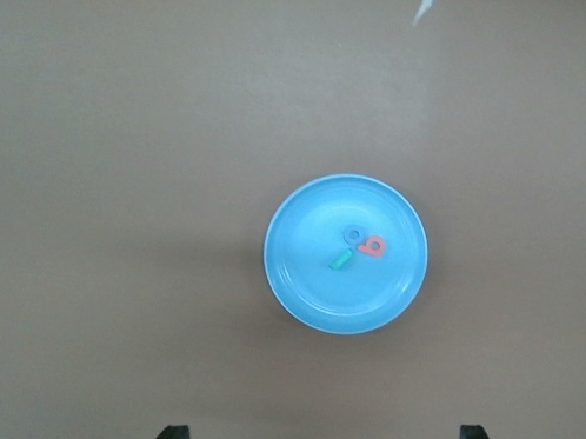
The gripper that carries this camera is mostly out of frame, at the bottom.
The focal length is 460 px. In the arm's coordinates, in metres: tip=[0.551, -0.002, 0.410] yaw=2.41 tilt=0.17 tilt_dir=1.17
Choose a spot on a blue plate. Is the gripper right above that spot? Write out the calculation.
Blue plate: at (345, 251)
Going straight down, the gripper lands at: (328, 231)
Offset right in the image ≈ 0.021 m
Offset up in the image ≈ -0.024 m
Image right, in the arm's axes = (cos(yaw), sin(yaw)) = (cos(2.41), sin(2.41)) = (-0.744, 0.668)
Image up, in the arm's axes = (-sin(yaw), cos(yaw)) = (-0.668, -0.744)
Move = offset right * image right + offset up * image up = 0.021 * (-0.744, 0.668) + (-0.024) * (-0.668, -0.744) = (0.000, 0.032) m
New position = tip + move = (0.551, -0.002) + (0.000, 0.032) = (0.551, 0.030) m
Length of the move = sqrt(0.000^2 + 0.032^2) = 0.032 m
Lined up (within 0.02 m)? 0.032 >= 0.02, so no
